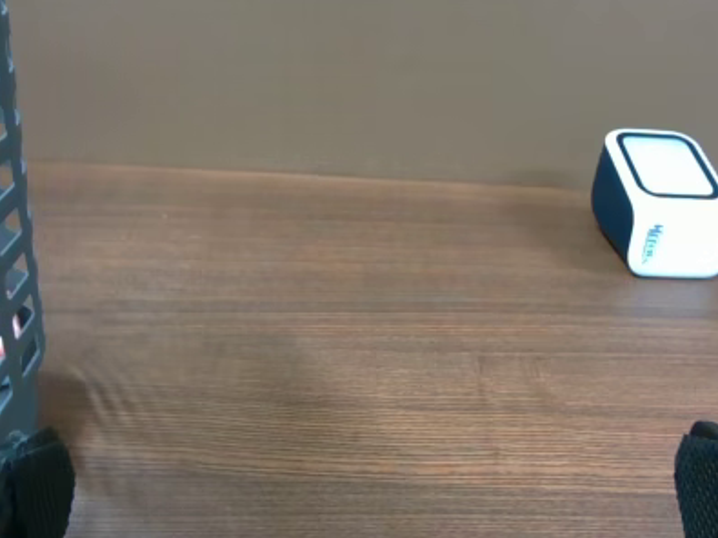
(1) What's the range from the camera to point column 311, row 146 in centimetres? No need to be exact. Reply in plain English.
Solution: The distance between the lens and point column 311, row 146 is 62 cm.
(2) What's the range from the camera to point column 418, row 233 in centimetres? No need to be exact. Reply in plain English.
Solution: The distance between the lens and point column 418, row 233 is 53 cm.
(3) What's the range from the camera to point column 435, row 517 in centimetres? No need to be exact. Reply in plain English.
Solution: The distance between the lens and point column 435, row 517 is 29 cm.
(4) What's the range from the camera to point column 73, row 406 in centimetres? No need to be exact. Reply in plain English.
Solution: The distance between the lens and point column 73, row 406 is 34 cm.
